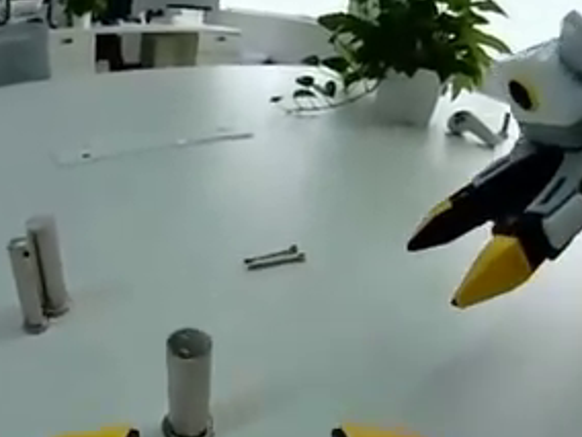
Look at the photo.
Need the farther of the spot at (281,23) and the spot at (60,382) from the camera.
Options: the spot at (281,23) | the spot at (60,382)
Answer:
the spot at (281,23)
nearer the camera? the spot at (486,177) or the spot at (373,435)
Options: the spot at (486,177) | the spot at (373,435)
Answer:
the spot at (373,435)
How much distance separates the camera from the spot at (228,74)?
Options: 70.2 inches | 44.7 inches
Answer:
44.7 inches
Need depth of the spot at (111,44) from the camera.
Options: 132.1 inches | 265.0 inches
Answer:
132.1 inches
